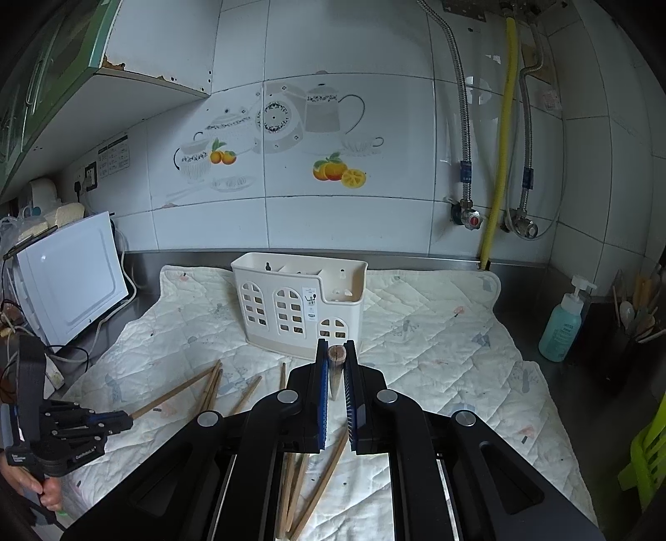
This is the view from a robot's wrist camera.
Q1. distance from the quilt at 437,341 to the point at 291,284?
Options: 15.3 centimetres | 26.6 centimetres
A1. 26.6 centimetres

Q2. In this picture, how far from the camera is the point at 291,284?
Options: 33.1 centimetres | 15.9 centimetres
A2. 33.1 centimetres

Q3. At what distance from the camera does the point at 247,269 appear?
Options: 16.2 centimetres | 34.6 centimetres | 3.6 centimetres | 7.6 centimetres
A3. 34.6 centimetres

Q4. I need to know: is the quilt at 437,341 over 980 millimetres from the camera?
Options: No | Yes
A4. No

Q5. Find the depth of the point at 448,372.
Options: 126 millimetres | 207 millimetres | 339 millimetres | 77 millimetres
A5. 339 millimetres

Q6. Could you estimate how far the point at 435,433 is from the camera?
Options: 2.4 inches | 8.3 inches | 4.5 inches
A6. 2.4 inches

